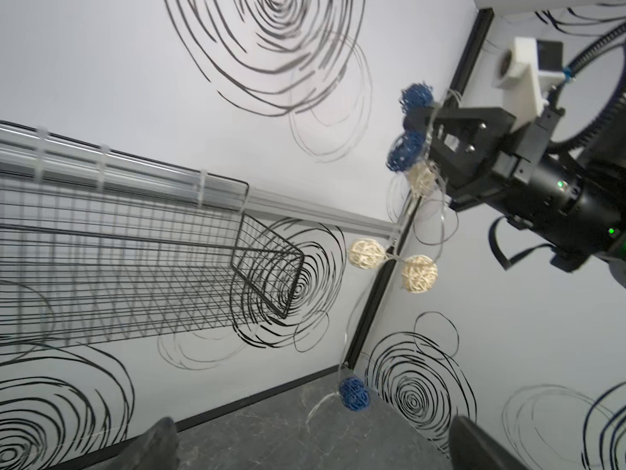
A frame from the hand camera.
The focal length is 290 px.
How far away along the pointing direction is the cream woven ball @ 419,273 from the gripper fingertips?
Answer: 0.163 metres.
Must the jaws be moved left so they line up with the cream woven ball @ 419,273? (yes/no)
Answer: No.
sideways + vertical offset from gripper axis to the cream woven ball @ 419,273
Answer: 0.096 metres to the right and 0.037 metres down.
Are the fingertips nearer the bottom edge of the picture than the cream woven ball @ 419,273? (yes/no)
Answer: Yes.
